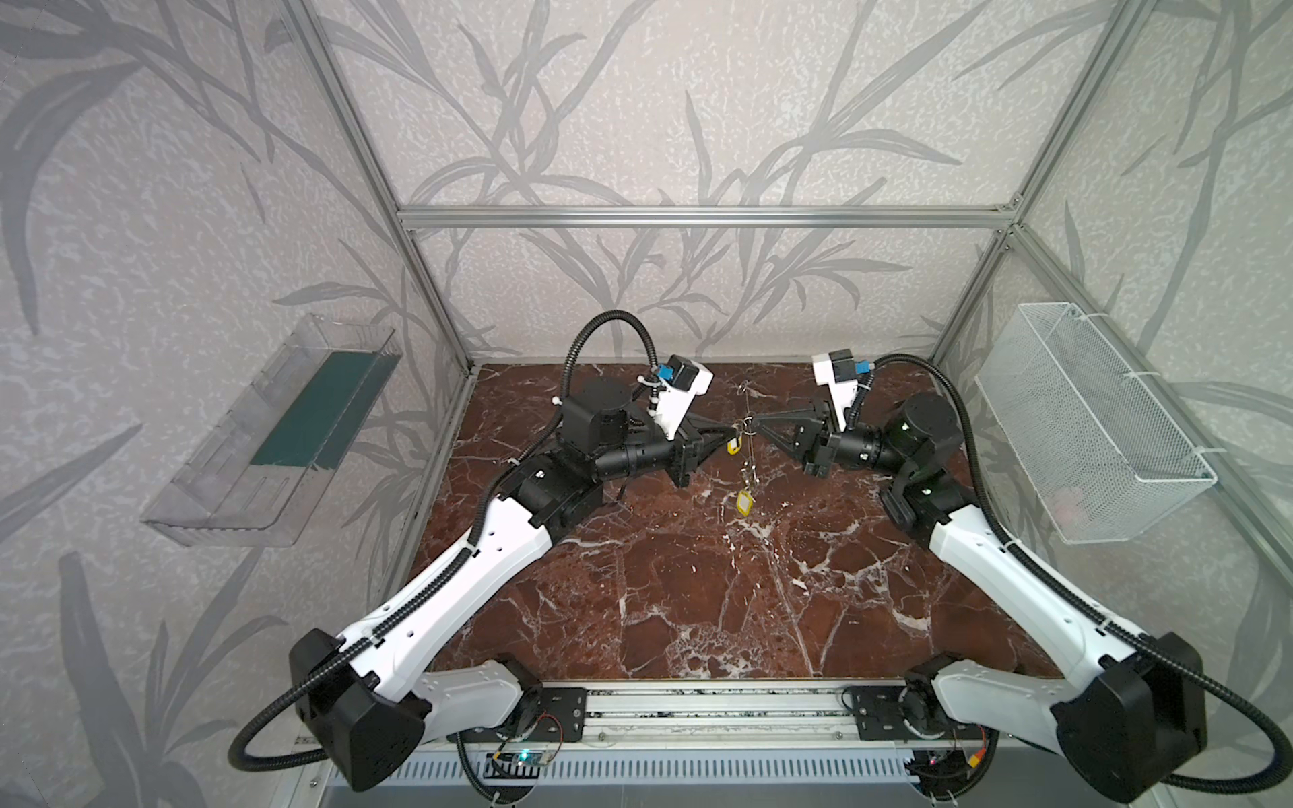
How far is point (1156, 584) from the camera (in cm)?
70.9
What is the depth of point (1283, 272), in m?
0.57
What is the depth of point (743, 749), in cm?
72.7
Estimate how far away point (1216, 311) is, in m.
0.64
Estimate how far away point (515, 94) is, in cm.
82.8
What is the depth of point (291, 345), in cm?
73.1
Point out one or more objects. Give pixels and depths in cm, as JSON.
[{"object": "aluminium cage frame", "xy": [1146, 372], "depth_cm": 70.9}, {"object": "white wire mesh basket", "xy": [1097, 469], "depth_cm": 78.9}, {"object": "right connector with wires", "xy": [974, 760], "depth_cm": 70.7}]
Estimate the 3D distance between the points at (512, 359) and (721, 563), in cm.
74.1
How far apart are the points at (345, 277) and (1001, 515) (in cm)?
132.9
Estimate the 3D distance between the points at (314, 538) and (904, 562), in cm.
99.6
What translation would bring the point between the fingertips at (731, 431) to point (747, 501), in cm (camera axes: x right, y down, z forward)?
2.2, 9.2, 0.7
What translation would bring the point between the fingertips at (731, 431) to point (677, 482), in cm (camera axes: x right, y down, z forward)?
-7.0, 5.6, -6.4
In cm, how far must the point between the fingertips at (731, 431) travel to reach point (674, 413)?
11.1
